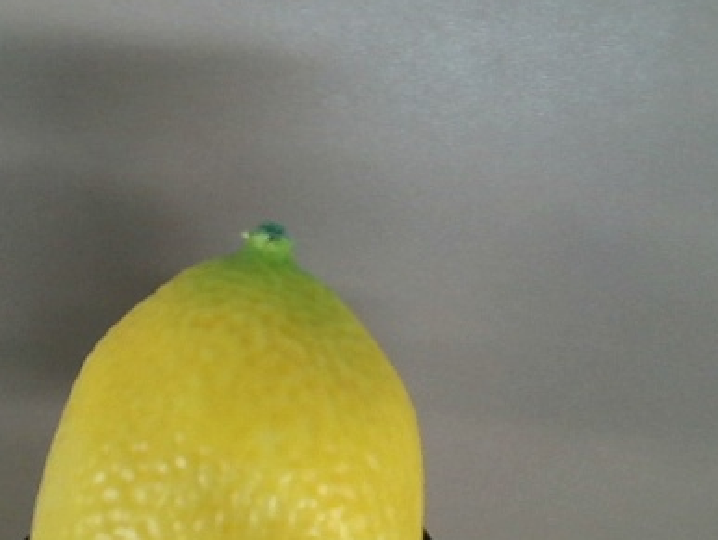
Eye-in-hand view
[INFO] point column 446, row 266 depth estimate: 274 mm
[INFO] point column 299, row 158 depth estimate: 258 mm
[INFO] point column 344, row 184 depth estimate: 262 mm
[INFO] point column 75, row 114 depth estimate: 245 mm
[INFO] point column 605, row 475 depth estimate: 304 mm
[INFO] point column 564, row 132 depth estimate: 266 mm
